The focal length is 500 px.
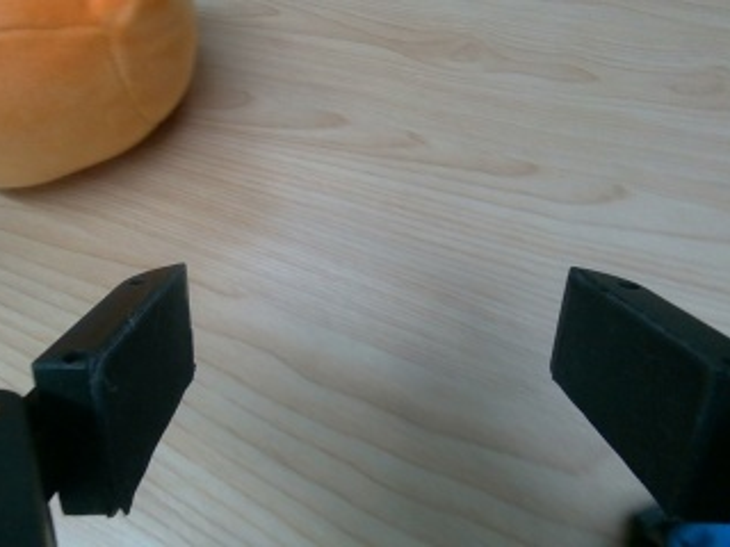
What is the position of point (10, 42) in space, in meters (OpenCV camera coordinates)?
(-0.108, -0.071, 0.142)

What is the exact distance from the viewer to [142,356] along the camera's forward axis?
75 mm

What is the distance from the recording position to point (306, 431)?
0.531 ft

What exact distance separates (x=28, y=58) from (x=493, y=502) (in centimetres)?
19.7

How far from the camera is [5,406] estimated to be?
0.060m

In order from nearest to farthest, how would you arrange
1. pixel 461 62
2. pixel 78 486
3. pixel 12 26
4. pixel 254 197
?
pixel 78 486 → pixel 12 26 → pixel 254 197 → pixel 461 62

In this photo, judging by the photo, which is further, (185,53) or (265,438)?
(185,53)

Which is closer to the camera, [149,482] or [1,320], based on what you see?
[149,482]

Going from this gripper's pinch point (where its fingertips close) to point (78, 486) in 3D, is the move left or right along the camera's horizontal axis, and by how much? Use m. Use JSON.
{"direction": "left", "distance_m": 0.039}

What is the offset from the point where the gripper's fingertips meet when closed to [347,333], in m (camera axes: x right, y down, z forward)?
(-0.006, 0.015, 0.064)

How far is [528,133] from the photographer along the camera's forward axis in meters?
0.214

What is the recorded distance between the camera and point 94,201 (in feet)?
0.697

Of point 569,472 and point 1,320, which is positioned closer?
point 569,472

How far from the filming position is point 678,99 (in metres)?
0.217

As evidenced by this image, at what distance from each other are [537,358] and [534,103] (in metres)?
0.116

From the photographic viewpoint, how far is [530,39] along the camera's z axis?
0.240 m

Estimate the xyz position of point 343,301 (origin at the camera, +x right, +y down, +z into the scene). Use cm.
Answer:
(-0.8, 1.0, 18.3)

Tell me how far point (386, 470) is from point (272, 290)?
7.6 cm

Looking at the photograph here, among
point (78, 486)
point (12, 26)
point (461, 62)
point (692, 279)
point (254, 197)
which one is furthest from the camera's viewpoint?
point (461, 62)

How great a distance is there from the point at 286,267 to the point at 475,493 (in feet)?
0.331

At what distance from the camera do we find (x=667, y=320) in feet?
0.260

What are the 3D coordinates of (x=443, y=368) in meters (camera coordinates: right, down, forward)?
(0.026, 0.032, 0.169)

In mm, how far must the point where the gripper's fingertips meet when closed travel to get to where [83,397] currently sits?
63

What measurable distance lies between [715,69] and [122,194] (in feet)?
0.861

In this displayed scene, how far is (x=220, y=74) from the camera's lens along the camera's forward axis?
24.5 centimetres

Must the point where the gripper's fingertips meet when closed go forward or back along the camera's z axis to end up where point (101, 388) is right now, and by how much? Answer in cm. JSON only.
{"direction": "back", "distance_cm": 4.9}

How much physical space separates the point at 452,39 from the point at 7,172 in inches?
8.10
